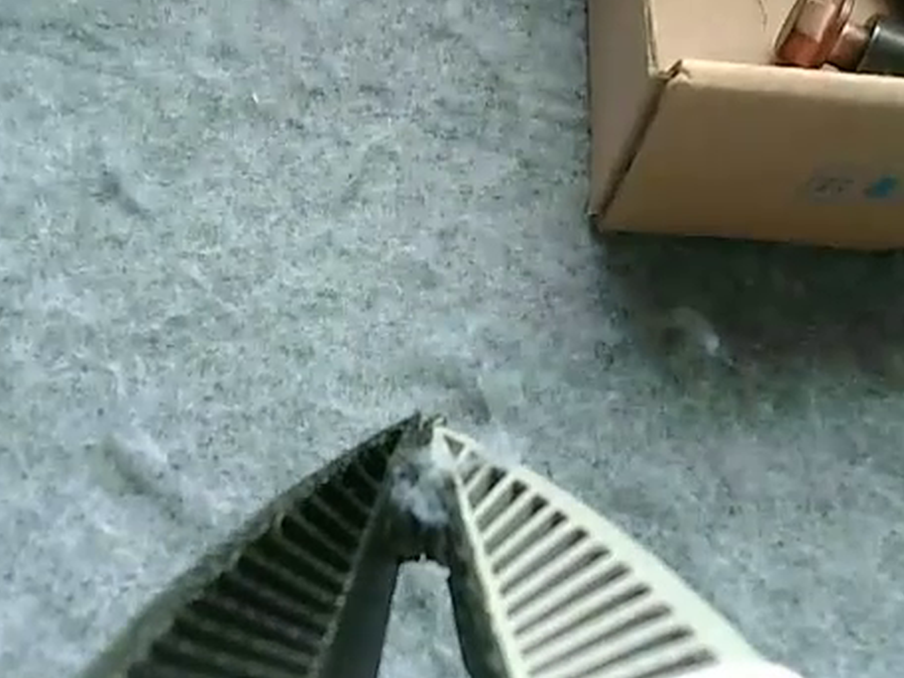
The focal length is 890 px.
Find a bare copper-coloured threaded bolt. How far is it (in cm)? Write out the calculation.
Position in the image: (817, 36)
Endpoints: (784, 26), (870, 30)
Apparent size = √((870 - 784)² + (30 - 26)²) = 86 px
Physical size ≈ 1.7 cm
Depth = focal length × physical size / apparent size = 890 × 1.7 / 86 = 17.6 cm
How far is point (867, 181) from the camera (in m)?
0.157
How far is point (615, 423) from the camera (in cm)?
16.9
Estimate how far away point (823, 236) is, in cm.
18.0
